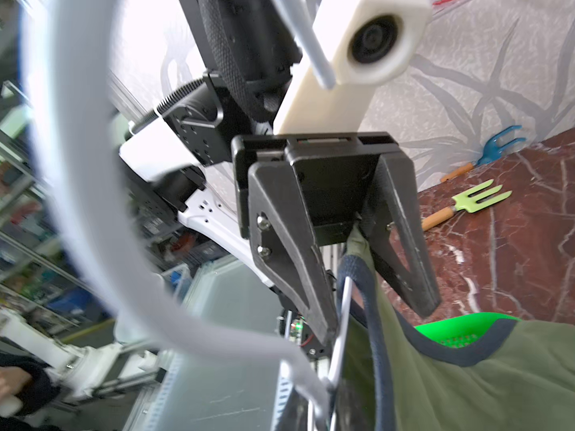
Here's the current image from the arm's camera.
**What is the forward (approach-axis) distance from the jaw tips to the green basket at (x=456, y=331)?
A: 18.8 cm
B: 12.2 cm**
A

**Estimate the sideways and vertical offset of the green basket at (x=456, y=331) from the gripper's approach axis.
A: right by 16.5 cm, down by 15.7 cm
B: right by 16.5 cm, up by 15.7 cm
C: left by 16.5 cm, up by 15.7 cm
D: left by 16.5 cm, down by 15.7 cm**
A

